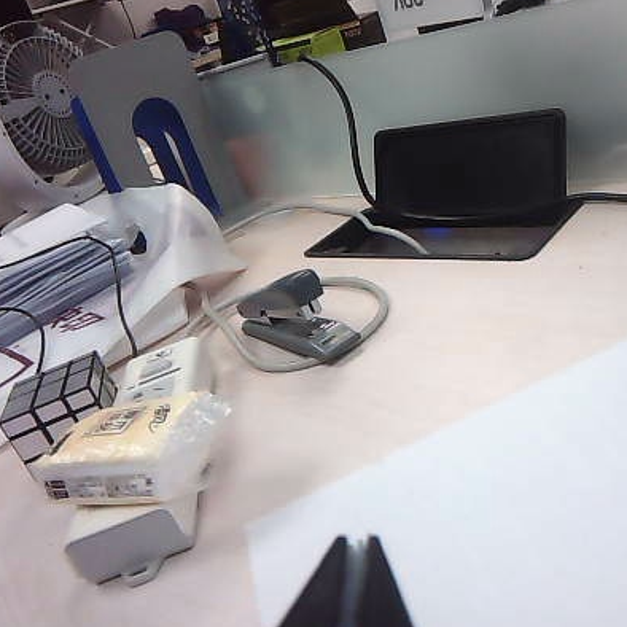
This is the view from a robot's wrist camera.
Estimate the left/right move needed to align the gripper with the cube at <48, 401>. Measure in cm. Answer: 23.2 cm left
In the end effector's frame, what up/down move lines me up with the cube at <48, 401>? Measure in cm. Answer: 23.1 cm down
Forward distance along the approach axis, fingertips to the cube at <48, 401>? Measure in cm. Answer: 27.7 cm
